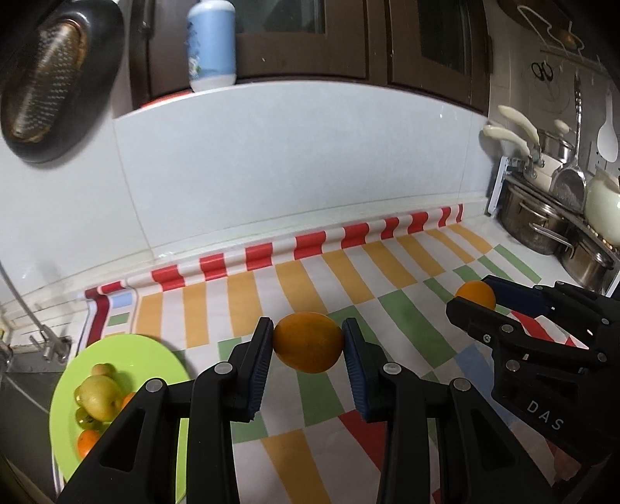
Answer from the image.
Q: In the actual world, pixel column 386, row 123 is how far from pixel column 266, row 420? Use a full sentence.
A: The direct distance between pixel column 386, row 123 and pixel column 266, row 420 works out to 15.5 inches.
Q: In the actual world, pixel column 338, row 309 is how far from pixel column 365, row 459? Use a full sentence.
A: The direct distance between pixel column 338, row 309 and pixel column 365, row 459 works out to 6.8 inches.
Q: In the actual world, pixel column 309, row 191 is how far from pixel column 257, row 384? Use a full sentence.
A: The direct distance between pixel column 309, row 191 and pixel column 257, row 384 works out to 11.3 inches.
Q: Depth reading at pixel column 386, row 123? Use a full sentence.
A: Pixel column 386, row 123 appears at a camera distance of 11.5 inches.
Q: From this vantage point, how far off is pixel column 338, row 309? Use a full sentence.
A: The depth of pixel column 338, row 309 is 10.9 inches.
Q: Give the depth of pixel column 266, row 420 relative to the camera. Use a full sentence.
A: In camera coordinates, pixel column 266, row 420 has a depth of 6.8 inches.
Q: If I'm looking through this camera, how far away is pixel column 365, row 459? Use a full sentence.
A: The z-distance from the camera to pixel column 365, row 459 is 5.6 inches.
